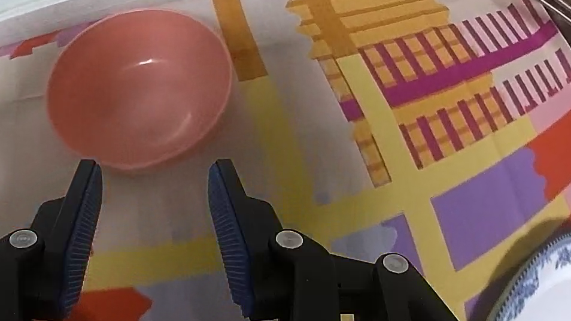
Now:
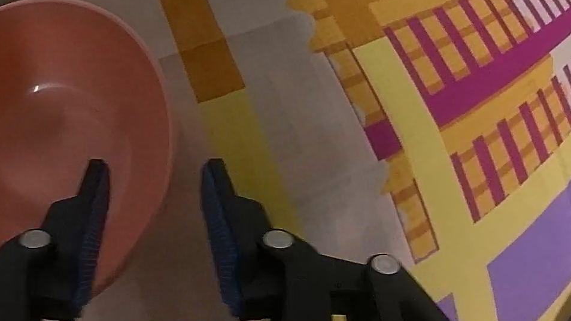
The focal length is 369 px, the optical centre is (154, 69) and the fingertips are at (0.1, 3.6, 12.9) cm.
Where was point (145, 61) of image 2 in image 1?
[220, 48]
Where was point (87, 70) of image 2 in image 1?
[181, 51]
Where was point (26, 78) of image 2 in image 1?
[138, 55]
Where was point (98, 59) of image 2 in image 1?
[188, 44]
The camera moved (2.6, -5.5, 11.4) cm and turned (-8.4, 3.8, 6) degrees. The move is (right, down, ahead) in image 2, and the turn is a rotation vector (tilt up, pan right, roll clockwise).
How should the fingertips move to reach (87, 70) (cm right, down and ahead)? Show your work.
In image 1: (181, 51)
Lens distortion: small
Without the rotation = (181, 51) rotated by (8.4, -3.8, -6) degrees = (152, -5)
Parallax in y = -5 - 70 = -75 px
Pixels from centre = -5 - 69 = -74 px
Depth = (focal length * move down - pixels from centre * move ahead) / parallax = (369 * (-5.5) - (-74) * 11.4) / (-75) = (-2029.5 - (-843.6)) / (-75) = -1185.9 / (-75) = 15.8 cm
Right of the camera = (x - centre x) * depth / focal length = (87 - 154) * 15.8 / 369 = -2.9 cm
Down from the camera = (y - centre y) * depth / focal length = (70 - 69) * 15.8 / 369 = 0.0 cm
From the fingertips = (right, down, depth) - fingertips = (-2.9, 0.0, 15.8) - (0.1, 3.6, 12.9) = (-3.0, -3.6, 2.9) cm
If I closed now, would that point be between the fingertips? no
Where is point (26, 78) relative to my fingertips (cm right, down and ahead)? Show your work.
In image 1: (138, 55)
Lens distortion: small
Without the rotation = (138, 55) rotated by (8.4, -3.8, -6) degrees = (109, 3)
Parallax in x = 109 - 26 = 83 px
Pixels from centre = 109 - 154 = -45 px
Depth = (focal length * move right - pixels from centre * move ahead) / parallax = (369 * 2.6 - (-45) * 11.4) / 83 = (959.4 - (-513)) / 83 = 1472.4 / 83 = 17.7 cm
Right of the camera ≈ -6.4 cm
Down from the camera ≈ 0.5 cm
From the fingertips = (right, down, depth) - fingertips = (-6.4, 0.5, 17.7) - (0.1, 3.6, 12.9) = (-6.5, -3.1, 4.8) cm
If I closed now, would that point be between the fingertips? no
